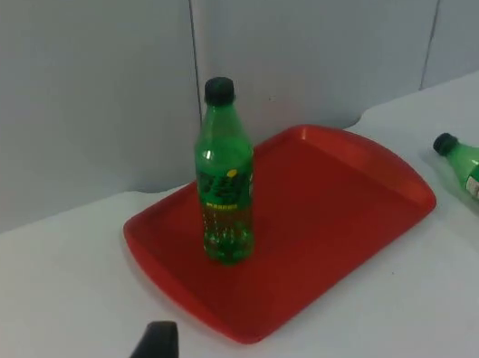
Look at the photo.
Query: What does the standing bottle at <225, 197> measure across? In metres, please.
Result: 0.062 metres
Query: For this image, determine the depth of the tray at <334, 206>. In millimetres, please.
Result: 755 millimetres
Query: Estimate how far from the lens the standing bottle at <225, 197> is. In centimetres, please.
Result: 60.7 centimetres
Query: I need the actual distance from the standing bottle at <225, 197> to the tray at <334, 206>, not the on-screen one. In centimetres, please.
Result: 21.7 centimetres
